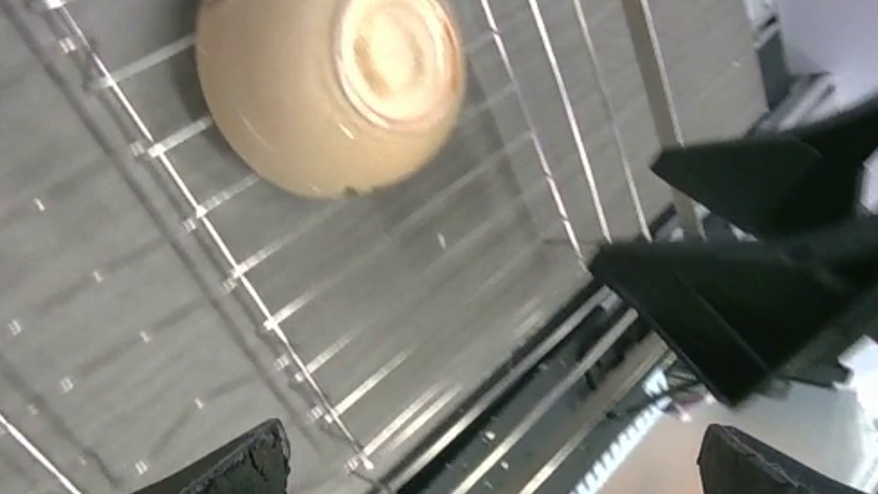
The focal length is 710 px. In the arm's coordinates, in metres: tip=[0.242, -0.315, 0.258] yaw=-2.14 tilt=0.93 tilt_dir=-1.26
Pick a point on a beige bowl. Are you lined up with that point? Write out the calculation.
Beige bowl: pixel (329, 47)
Spot straight below the gripper: (163, 305)
Gap right in the image ≈ 0.042 m
Gap up in the image ≈ 0.104 m
Image right, in the arm's axes = (cos(yaw), sin(yaw)) = (cos(-2.14), sin(-2.14)) = (-0.539, -0.842)
Image up, in the arm's axes = (-sin(yaw), cos(yaw)) = (0.842, -0.539)
Move = gap right × image right + gap up × image up = 0.042 × (-0.539, -0.842) + 0.104 × (0.842, -0.539) = (0.065, -0.091) m
New position = tip + move = (0.242, -0.315) + (0.065, -0.091) = (0.307, -0.406) m
Distance to move = √(0.065² + (-0.091)²) = 0.112 m
Lined up (within 0.02 m)? 0.112 ≥ 0.02, so no
